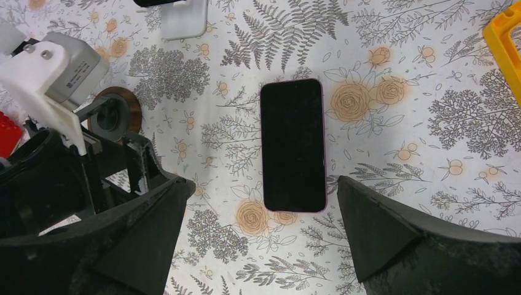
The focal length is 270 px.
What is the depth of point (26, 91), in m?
0.155
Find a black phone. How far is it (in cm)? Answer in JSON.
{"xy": [292, 113], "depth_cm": 29.5}
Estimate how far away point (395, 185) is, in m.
0.271
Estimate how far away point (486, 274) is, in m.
0.052
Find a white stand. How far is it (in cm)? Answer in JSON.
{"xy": [183, 13], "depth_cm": 34.8}
